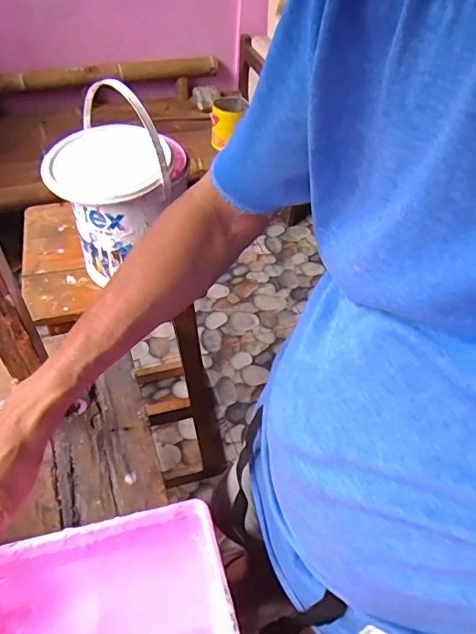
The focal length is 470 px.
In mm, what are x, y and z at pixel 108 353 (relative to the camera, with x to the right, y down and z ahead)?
(-100, 28, 367)

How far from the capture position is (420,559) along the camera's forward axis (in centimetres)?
26.8

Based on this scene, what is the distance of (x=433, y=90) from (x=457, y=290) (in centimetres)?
9.1

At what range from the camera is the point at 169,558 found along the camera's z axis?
19.42 inches

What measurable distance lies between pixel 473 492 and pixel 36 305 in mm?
693

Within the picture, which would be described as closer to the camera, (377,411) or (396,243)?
(396,243)

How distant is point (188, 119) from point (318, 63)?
80.77 inches

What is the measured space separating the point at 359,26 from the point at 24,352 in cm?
43.4

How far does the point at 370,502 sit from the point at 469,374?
0.319ft

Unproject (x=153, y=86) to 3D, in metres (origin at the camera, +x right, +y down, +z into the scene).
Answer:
(-0.377, -1.032, 2.124)

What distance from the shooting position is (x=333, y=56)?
0.815 ft

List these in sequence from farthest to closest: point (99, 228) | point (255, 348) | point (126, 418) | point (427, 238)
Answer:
point (255, 348)
point (99, 228)
point (126, 418)
point (427, 238)

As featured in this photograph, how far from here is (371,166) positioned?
27.4cm

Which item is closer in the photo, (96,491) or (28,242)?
(96,491)

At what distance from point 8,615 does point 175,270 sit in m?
0.358

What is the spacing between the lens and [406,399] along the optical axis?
26.5 centimetres

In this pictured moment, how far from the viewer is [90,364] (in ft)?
1.176

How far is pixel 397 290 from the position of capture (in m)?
0.254

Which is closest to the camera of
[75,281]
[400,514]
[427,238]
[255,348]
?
[427,238]

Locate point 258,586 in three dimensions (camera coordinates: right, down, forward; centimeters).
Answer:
(4.8, 62.9, 110.8)

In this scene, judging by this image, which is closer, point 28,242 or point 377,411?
point 377,411

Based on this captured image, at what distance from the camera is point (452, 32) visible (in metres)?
0.200

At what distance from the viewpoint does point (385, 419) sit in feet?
0.890
